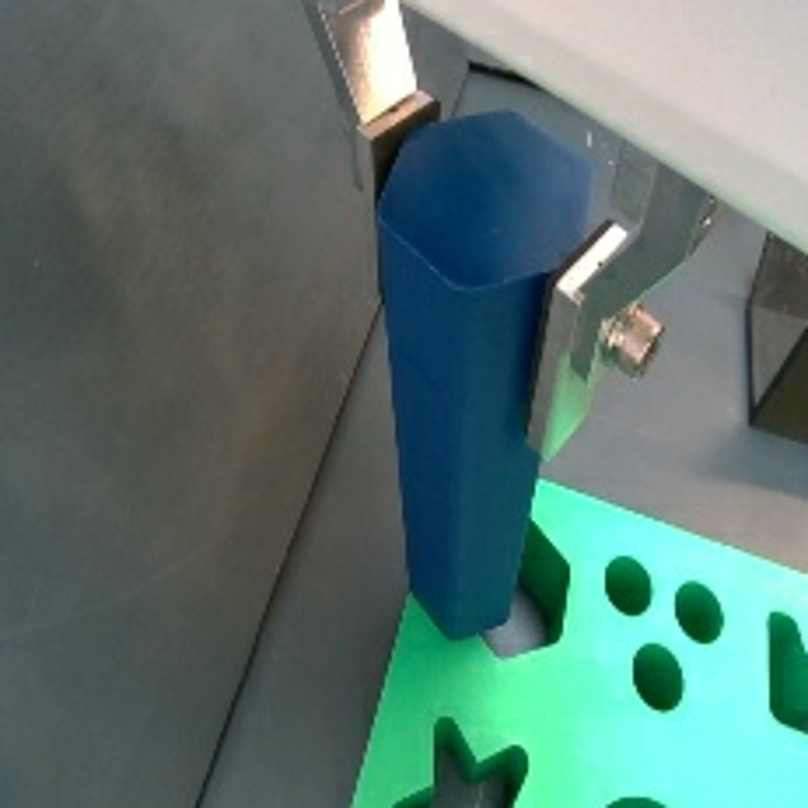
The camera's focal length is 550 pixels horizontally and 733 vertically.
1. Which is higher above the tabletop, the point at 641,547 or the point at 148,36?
the point at 148,36
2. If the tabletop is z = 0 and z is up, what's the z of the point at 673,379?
0.0 centimeters
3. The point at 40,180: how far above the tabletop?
13.6 centimeters
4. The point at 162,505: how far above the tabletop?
5.9 centimeters
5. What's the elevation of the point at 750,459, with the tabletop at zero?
0.0 centimeters
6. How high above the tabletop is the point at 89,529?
7.7 centimeters
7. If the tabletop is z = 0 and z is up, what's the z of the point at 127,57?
13.8 centimeters
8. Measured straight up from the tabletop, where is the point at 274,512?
1.7 centimeters
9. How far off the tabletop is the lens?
27.9 centimeters
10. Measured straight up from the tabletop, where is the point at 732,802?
5.1 centimeters
